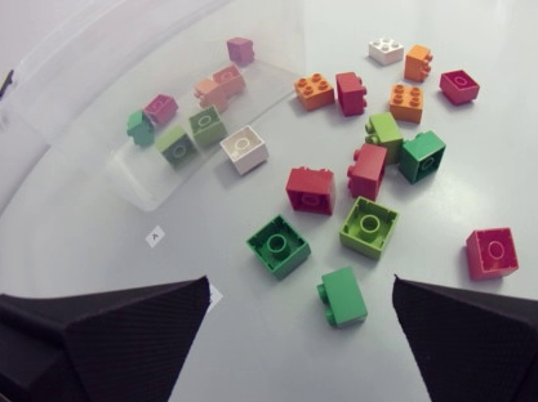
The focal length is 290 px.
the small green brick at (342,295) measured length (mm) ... 33
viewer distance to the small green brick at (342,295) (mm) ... 164
